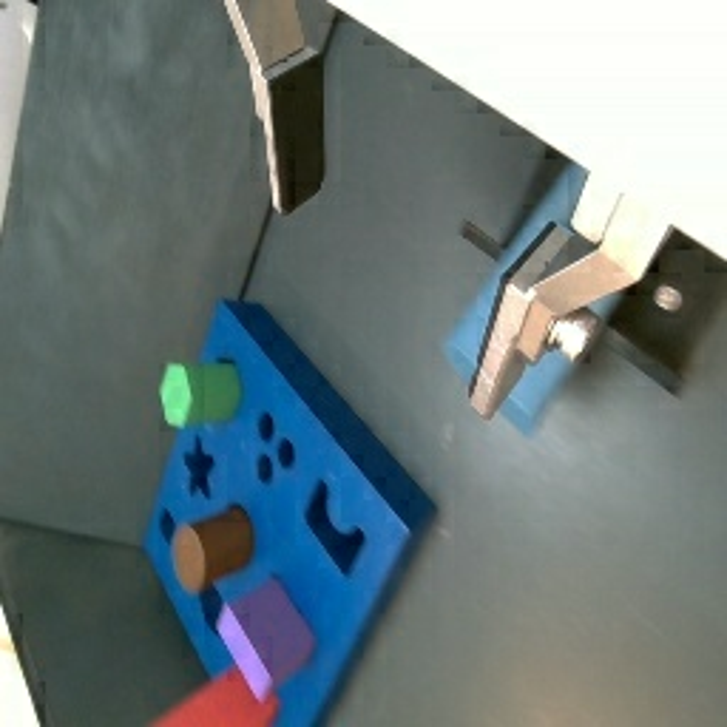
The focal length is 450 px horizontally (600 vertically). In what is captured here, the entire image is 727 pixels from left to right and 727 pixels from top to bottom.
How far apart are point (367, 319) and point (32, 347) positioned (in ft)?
1.079

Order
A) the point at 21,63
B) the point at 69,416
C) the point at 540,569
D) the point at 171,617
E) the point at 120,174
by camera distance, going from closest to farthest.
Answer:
the point at 540,569 → the point at 120,174 → the point at 69,416 → the point at 171,617 → the point at 21,63

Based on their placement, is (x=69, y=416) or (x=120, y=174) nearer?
(x=120, y=174)

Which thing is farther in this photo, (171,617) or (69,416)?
(171,617)

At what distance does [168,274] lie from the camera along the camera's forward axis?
0.424 m

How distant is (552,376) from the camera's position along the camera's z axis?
0.199 metres

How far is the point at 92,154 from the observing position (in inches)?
14.99

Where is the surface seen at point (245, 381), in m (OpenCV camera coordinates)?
(-0.093, 0.010, 0.379)

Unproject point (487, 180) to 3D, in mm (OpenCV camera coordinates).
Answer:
(93, -99, 313)

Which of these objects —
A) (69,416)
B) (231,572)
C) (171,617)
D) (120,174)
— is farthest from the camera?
(171,617)

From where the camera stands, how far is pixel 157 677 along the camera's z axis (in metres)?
0.445

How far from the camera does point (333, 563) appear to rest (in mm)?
330

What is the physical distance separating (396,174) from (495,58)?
29.1cm

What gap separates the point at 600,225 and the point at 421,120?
27.2 centimetres

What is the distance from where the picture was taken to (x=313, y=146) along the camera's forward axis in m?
0.165

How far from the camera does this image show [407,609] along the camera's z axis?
0.352m

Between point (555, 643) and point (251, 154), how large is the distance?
0.377 m

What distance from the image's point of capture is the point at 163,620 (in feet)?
1.581

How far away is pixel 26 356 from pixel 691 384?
1.777 ft

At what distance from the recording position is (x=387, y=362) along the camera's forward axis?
1.178 ft

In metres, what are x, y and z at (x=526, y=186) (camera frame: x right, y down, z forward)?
(0.115, -0.091, 0.297)

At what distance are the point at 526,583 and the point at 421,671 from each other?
104mm

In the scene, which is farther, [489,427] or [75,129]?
[75,129]
